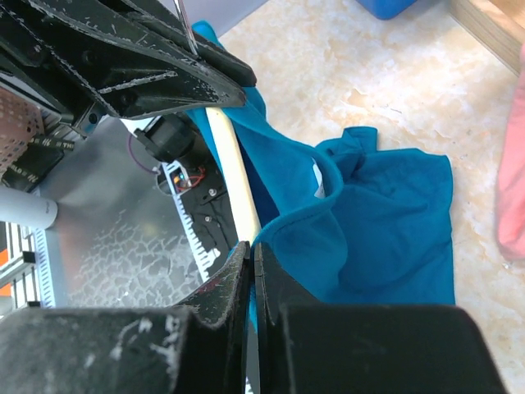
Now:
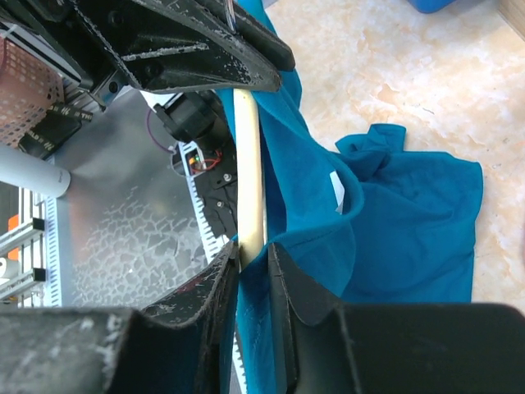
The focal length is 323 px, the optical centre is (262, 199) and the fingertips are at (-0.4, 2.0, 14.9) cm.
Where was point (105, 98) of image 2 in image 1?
[86, 129]
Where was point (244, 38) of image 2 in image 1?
[207, 63]
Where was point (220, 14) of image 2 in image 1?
[184, 44]
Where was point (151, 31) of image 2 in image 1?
[123, 65]
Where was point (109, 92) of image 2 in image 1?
[89, 123]
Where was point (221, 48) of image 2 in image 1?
[189, 74]
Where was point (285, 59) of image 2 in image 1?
[246, 77]
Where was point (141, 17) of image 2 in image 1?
[113, 54]
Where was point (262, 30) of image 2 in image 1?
[223, 54]
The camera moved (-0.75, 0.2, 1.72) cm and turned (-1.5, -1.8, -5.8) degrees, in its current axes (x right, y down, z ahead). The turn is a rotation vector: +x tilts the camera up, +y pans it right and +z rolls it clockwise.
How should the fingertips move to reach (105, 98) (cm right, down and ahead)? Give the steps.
In image 1: (86, 129)
Lens distortion: small
Corrected for the turn = (86, 129) rotated by (1.5, 1.8, 5.8) degrees = (106, 105)
Disparity in y = 105 − 98 = 7 px, too small to triangulate
Depth ≈ 17.3 cm
Right of the camera = (x − centre x) × depth ÷ focal length = (105 − 262) × 17.3 ÷ 323 = -8.4 cm
Down from the camera = (y − centre y) × depth ÷ focal length = (98 − 199) × 17.3 ÷ 323 = -5.4 cm
From the fingertips = (right, down, depth) − fingertips = (-8.4, -5.4, 17.3) − (-0.4, 2.0, 14.9) = (-8.0, -7.4, 2.4) cm
Is that point where the fingertips would close? no
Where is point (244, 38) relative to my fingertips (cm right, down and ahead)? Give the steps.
In image 1: (207, 63)
Lens distortion: small
Corrected for the turn = (207, 63) rotated by (1.5, 1.8, 5.8) degrees = (231, 49)
Disparity in x = 231 − 244 = -13 px
Pixels from centre = 231 − 262 = -31 px
Depth = (focal length × move right − pixels from centre × move ahead) ÷ disparity = (323 × (-0.75) − (-31) × 1.72) ÷ (-13) = (-242.25 − (-53.32)) ÷ (-13) = -188.93 ÷ (-13) = 14.5 cm
Right of the camera = (x − centre x) × depth ÷ focal length = (244 − 262) × 14.5 ÷ 323 = -0.8 cm
Down from the camera = (y − centre y) × depth ÷ focal length = (38 − 199) × 14.5 ÷ 323 = -7.2 cm
From the fingertips = (right, down, depth) − fingertips = (-0.8, -7.2, 14.5) − (-0.4, 2.0, 14.9) = (-0.4, -9.2, -0.4) cm
Is that point where the fingertips would close? no
